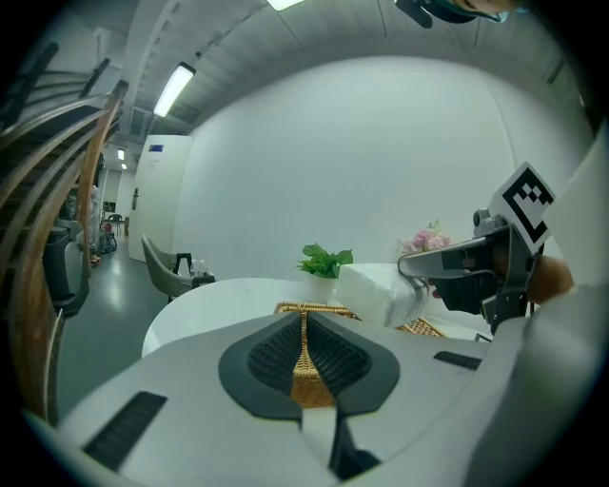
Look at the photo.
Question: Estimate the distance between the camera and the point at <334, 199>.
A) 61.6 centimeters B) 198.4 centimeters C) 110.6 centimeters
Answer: A

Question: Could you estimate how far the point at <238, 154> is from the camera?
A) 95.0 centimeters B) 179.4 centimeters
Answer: A

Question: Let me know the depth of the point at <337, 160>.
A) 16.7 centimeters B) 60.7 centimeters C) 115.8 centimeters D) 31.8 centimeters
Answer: B

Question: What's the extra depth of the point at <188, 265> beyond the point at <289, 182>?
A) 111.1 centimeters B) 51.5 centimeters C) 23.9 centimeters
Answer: C

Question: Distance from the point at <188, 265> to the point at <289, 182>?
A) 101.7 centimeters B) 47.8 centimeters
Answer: A

